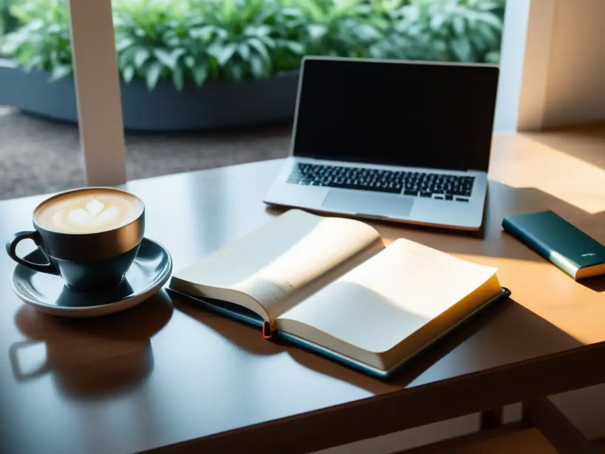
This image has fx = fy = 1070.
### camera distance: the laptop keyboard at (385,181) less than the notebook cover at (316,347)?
No

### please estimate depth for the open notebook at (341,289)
1.129 m

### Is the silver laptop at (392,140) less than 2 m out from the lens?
Yes

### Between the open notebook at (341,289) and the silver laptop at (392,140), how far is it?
0.410 m

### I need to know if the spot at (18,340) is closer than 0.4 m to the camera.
No

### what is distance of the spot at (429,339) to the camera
1.073 m

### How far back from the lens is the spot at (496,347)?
1.073 m

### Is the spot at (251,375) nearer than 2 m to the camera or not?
Yes

